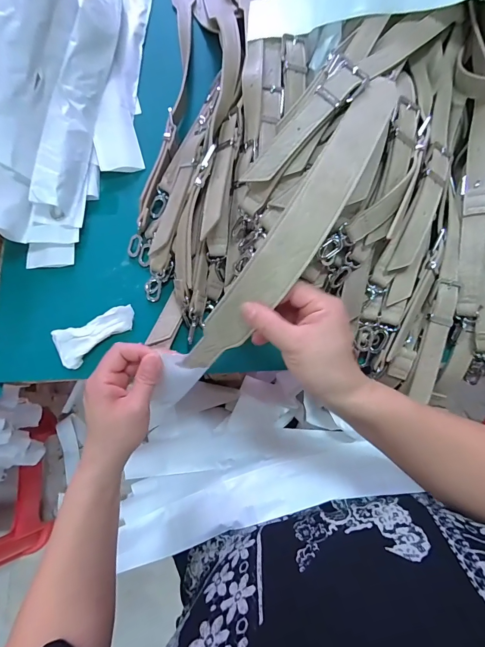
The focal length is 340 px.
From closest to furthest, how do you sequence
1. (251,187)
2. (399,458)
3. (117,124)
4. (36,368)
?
(399,458)
(251,187)
(36,368)
(117,124)

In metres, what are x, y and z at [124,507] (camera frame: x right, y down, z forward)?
(-0.181, 0.281, 0.513)

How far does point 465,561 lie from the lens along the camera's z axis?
8.10 inches

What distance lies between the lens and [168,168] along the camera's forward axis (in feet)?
1.444

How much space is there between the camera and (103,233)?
436 mm

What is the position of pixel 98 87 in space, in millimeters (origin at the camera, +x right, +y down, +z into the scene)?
(-198, -325, 462)

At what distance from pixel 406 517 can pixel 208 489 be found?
27.0cm

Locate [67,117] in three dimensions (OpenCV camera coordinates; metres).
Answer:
(-0.223, -0.263, 0.430)

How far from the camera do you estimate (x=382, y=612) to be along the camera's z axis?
19.6cm

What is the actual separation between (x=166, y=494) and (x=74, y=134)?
50.1 centimetres

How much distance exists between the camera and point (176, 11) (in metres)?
0.555

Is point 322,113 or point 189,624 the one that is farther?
point 322,113

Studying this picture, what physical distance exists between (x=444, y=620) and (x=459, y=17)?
0.662m

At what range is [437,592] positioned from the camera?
19.5 centimetres

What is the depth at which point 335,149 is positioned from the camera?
0.292 metres

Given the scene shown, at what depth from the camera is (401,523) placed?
0.798 feet

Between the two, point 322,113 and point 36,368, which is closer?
point 322,113

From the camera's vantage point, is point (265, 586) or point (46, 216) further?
point (46, 216)

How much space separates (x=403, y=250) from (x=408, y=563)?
11.28 inches

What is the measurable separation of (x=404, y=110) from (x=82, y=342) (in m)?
0.441

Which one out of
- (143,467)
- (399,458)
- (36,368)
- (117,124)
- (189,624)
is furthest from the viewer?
(143,467)

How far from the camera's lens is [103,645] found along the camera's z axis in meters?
0.299

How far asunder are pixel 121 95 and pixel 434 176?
43.5 cm
